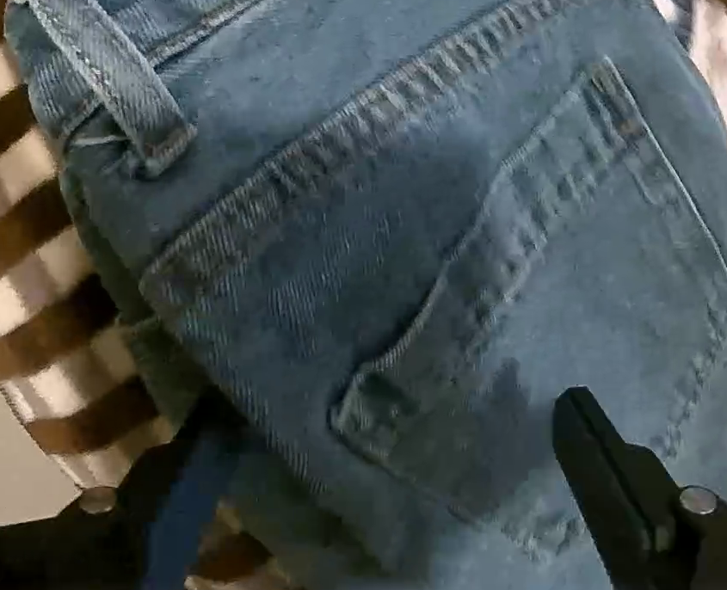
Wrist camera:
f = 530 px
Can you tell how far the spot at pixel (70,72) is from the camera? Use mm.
100 millimeters
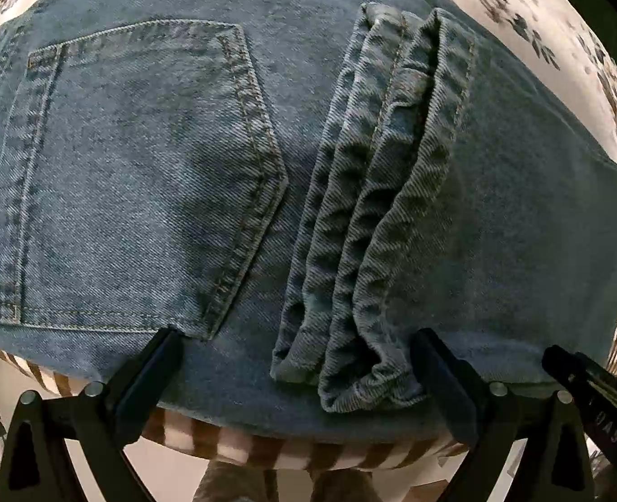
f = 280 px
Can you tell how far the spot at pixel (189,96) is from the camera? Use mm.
100 millimeters
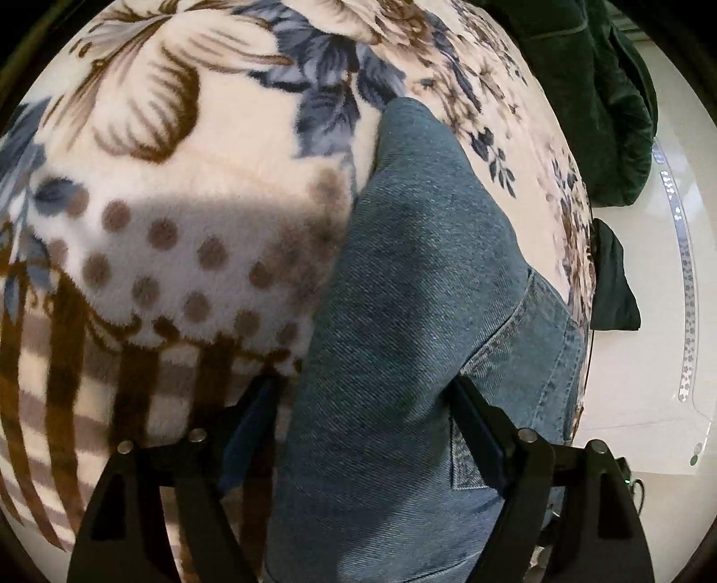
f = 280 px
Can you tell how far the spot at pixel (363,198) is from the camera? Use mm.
108 millimeters
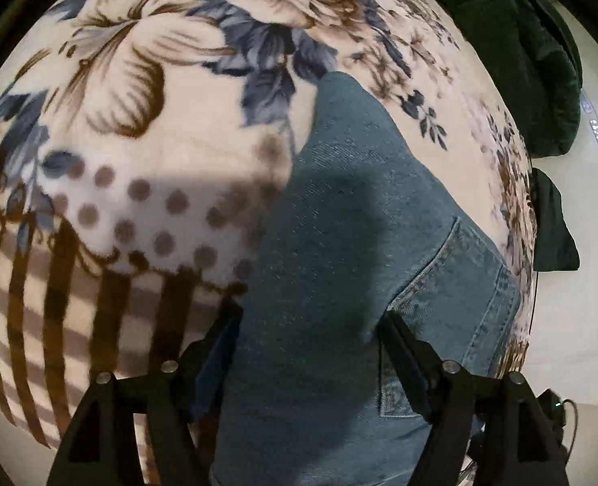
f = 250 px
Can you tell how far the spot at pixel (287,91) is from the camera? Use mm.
125 millimeters
